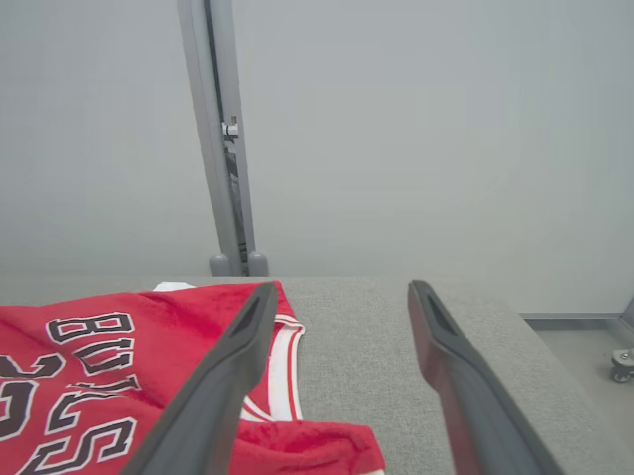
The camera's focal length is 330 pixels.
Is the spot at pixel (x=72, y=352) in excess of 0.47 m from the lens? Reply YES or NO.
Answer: NO
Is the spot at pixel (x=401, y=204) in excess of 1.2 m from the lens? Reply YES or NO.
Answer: NO
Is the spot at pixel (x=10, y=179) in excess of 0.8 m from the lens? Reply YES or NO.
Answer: NO
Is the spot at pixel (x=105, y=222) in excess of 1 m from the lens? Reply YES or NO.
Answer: NO
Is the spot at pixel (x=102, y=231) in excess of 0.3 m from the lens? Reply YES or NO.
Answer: YES
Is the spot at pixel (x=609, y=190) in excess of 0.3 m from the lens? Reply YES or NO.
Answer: YES
